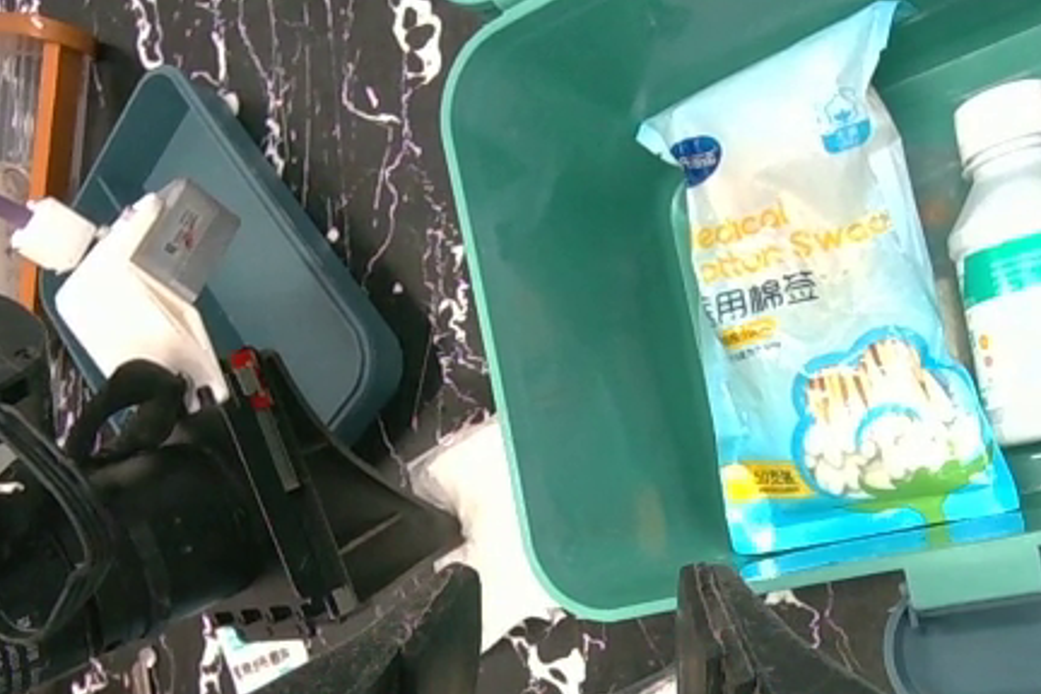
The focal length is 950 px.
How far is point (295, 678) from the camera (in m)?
0.094
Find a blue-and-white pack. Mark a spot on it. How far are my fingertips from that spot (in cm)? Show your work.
Where the fingertips would meet: at (576, 581), depth ≈ 14.9 cm
Blue-and-white pack: at (849, 418), depth ≈ 28.5 cm
Ahead = object depth - fingertip depth = 28.5 - 14.9 = 13.6 cm
Right of the fingertips ≈ 7.4 cm
Down from the fingertips ≈ -3.4 cm
Distance = √(ahead² + right² + down²) = √(13.6² + 7.4² + (-3.4)²) = 15.9 cm
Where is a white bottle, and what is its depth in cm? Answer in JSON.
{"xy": [1037, 234], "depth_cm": 25.4}
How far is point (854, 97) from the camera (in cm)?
27.1
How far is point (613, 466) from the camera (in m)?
0.287
